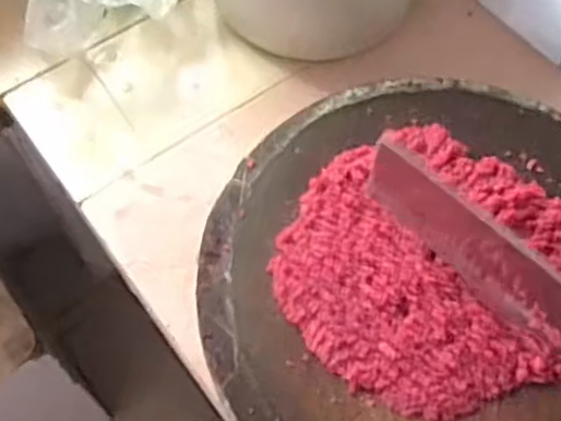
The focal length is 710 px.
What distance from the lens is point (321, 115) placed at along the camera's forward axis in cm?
60.8

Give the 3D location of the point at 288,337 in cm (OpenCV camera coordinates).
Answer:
(0.6, 9.2, 52.3)

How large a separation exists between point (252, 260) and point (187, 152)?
0.163 m

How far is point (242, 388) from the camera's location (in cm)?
50.5

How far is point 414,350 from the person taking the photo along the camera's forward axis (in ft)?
1.677

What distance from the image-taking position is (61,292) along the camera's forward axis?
145.5 centimetres

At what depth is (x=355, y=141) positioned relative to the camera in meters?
0.595

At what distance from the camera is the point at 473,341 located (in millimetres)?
513

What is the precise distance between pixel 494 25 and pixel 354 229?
1.030ft

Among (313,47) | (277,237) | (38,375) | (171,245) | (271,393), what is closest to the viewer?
(271,393)

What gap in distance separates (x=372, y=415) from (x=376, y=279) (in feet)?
0.316

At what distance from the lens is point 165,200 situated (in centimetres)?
63.3

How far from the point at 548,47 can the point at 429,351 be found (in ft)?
1.181

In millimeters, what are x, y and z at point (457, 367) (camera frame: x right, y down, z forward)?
(125, 110, 508)

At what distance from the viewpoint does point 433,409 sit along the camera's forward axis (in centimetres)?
49.9

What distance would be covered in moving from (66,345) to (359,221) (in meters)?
1.033

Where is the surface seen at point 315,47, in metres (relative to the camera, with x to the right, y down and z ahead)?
(0.034, -0.157, 0.684)

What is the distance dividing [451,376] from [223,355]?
16.2 centimetres

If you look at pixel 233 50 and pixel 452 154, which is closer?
pixel 452 154

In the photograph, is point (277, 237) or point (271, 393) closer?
point (271, 393)

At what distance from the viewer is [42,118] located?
2.232 feet

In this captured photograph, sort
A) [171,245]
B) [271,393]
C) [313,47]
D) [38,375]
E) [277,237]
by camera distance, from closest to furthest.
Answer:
[271,393]
[277,237]
[171,245]
[313,47]
[38,375]

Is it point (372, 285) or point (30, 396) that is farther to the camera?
point (30, 396)
